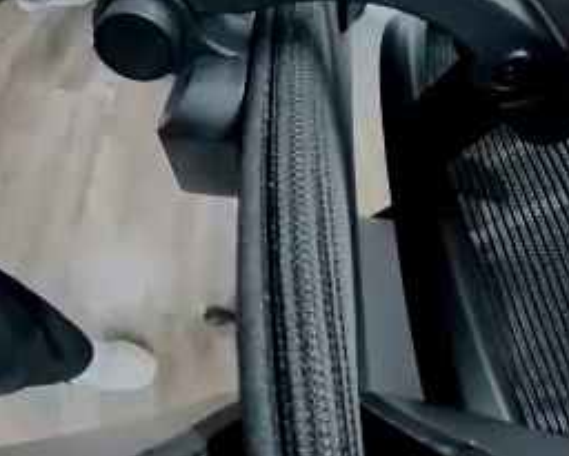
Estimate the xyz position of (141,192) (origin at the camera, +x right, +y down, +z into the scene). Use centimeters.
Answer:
(-39.3, -9.6, 88.8)

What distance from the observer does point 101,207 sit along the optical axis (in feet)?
2.695

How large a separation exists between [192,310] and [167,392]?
0.692 ft

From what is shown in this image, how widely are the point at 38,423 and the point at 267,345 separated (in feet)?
2.759

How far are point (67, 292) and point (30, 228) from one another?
0.186 m

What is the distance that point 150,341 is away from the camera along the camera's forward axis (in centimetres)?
77.1

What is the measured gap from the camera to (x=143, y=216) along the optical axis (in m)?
0.867

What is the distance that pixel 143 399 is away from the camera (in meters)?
0.716

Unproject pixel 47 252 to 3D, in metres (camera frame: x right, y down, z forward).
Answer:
(-0.570, 0.060, 0.729)

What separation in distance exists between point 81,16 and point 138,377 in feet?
3.864

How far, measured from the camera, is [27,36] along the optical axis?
87.4cm

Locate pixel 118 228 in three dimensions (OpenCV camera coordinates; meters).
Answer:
(-0.427, 0.001, 0.828)

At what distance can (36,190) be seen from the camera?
76.2 centimetres

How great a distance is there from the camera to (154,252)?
85.1cm

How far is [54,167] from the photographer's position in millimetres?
800

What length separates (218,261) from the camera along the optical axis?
929 millimetres
